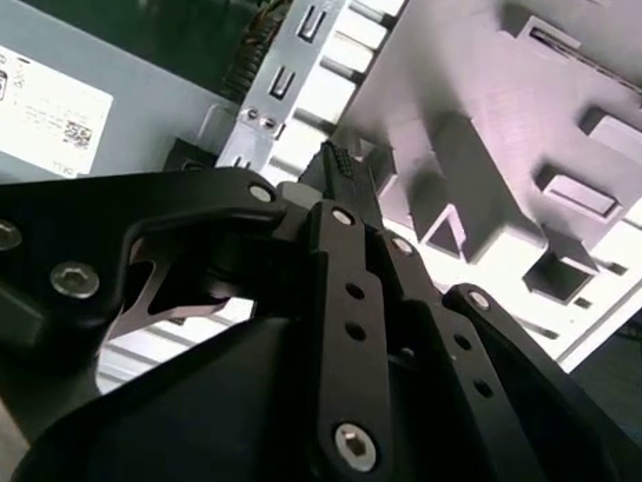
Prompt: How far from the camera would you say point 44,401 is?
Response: about 6.9 centimetres

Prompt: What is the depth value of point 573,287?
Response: about 39.8 centimetres

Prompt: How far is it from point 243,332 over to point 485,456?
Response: about 3.8 centimetres

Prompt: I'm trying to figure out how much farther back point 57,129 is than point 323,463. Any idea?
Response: about 14.4 centimetres

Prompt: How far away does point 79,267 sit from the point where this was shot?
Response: about 7.5 centimetres

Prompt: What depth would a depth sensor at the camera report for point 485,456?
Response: about 7.2 centimetres

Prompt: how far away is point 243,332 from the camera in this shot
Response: about 8.5 centimetres

